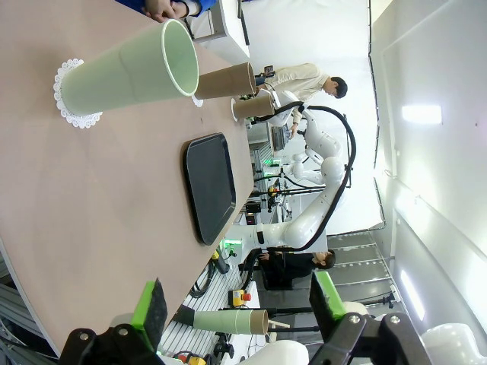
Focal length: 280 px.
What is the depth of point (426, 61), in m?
2.196
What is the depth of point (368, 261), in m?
4.418
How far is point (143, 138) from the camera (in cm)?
46.5
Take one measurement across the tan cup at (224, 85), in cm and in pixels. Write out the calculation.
Actual size ≈ 7.0 cm
Endpoints: (223, 69), (225, 96)
Size in pixels = √((225 - 223)² + (96 - 69)²) = 27 px
